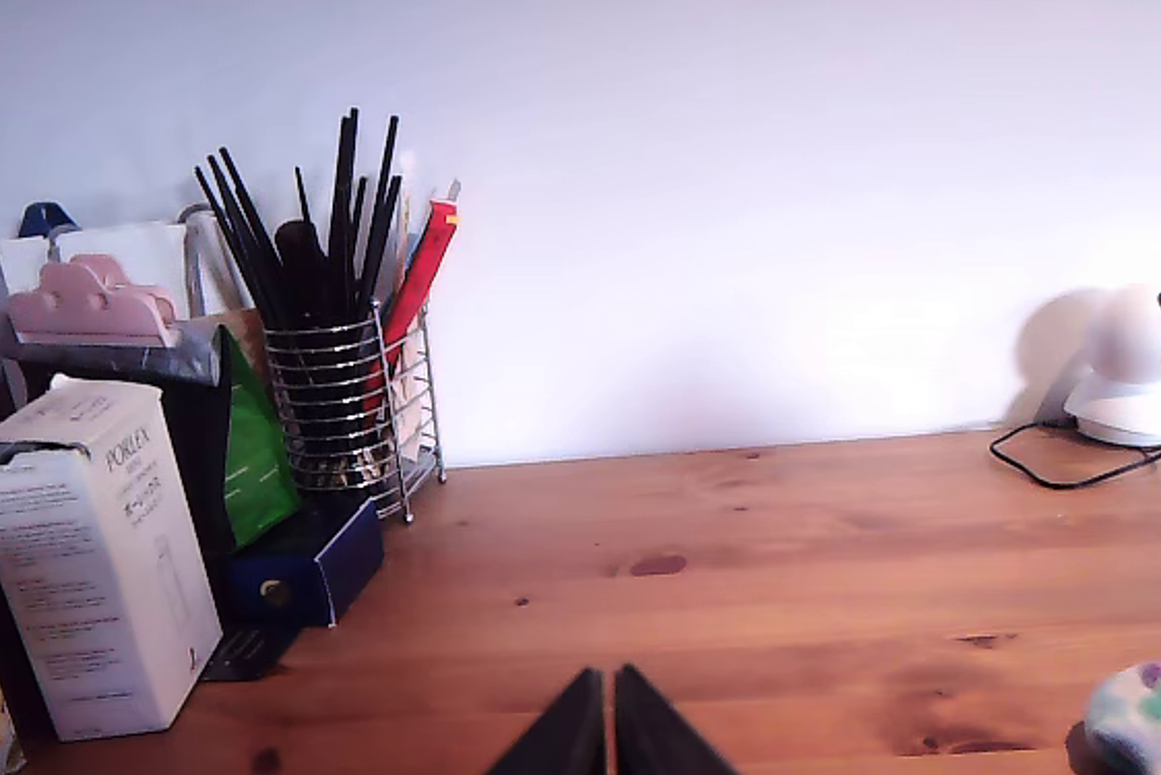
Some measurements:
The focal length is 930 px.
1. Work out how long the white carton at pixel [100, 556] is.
7.0 in.
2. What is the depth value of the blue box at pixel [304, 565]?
22.0 in.
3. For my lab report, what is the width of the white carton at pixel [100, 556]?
3.8 in.
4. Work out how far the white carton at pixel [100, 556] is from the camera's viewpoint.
17.4 in.
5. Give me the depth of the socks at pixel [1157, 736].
14.3 in.
